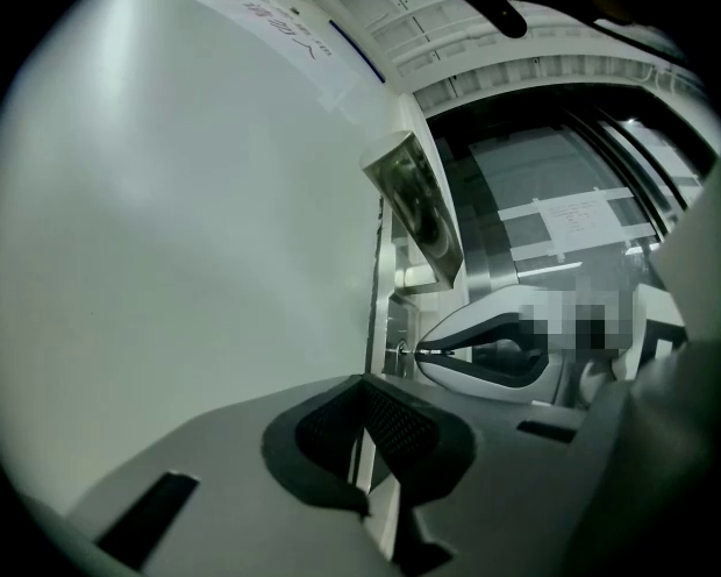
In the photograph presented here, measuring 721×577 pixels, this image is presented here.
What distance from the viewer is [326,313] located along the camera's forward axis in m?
0.11

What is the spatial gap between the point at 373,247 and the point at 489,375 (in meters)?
0.14

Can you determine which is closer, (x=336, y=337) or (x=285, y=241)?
(x=285, y=241)

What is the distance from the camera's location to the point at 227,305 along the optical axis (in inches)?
2.50

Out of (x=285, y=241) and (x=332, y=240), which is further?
(x=332, y=240)

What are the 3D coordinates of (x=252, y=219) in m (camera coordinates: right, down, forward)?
(-0.053, -0.034, 0.076)

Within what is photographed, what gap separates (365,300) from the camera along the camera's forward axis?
13.9cm

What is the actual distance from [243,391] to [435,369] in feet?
0.39

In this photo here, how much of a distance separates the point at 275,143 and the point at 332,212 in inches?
2.37

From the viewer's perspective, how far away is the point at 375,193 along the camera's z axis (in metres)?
0.18

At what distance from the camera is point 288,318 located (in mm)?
86

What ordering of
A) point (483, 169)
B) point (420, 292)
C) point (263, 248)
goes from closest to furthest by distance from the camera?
point (263, 248), point (420, 292), point (483, 169)

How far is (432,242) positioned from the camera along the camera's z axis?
9.9 centimetres

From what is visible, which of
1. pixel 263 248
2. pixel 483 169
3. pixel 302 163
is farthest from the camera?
pixel 483 169

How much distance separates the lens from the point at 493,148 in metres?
0.66

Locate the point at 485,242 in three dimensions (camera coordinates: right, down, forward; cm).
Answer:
(44.3, -16.4, 53.7)

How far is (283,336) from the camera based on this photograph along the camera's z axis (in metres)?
0.08

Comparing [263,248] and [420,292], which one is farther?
[420,292]

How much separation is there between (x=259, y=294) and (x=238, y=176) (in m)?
0.06

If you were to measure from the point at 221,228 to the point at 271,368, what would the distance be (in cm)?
6.8

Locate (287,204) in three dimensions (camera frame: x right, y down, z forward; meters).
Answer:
(-0.042, -0.049, 0.093)

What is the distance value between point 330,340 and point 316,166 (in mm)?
124

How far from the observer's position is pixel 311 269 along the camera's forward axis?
0.333 ft
